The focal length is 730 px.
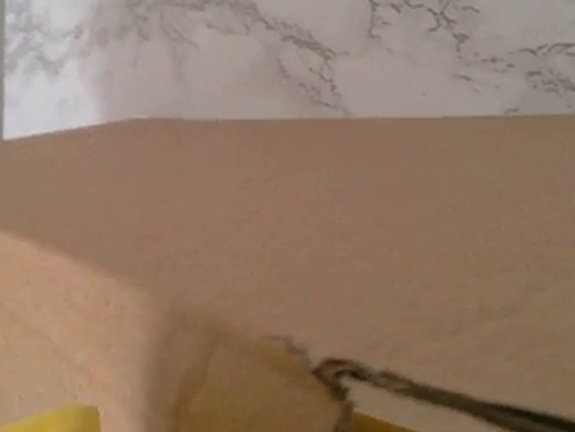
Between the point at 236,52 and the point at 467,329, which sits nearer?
the point at 467,329

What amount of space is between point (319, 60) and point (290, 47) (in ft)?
0.065

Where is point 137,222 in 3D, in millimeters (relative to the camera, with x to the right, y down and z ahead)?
(-28, 1, 135)

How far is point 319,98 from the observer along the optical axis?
295mm

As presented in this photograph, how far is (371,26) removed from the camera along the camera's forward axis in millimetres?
272

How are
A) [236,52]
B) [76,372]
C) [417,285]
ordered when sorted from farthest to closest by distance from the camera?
[236,52] > [76,372] > [417,285]

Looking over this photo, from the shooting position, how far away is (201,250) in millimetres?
112

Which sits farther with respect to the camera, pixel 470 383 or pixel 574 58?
pixel 574 58

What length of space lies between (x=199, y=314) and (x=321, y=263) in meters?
0.021

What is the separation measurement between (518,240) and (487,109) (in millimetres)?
145

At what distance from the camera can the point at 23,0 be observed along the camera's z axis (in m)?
0.545

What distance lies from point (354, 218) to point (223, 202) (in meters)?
0.033

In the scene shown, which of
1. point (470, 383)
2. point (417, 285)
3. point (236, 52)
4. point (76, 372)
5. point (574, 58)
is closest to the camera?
point (470, 383)

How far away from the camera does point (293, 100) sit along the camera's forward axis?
1.008 ft

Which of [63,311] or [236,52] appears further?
[236,52]

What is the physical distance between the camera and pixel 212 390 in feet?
0.280

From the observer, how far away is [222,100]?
0.348 m

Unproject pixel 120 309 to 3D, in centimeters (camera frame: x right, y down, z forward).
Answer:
(-2.4, 1.3, 10.2)

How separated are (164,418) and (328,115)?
0.211 m

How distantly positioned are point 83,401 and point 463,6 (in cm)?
18.3

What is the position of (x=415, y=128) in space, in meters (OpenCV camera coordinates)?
(0.037, -0.026, 0.218)

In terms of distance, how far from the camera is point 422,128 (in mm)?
216

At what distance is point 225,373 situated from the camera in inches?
3.27
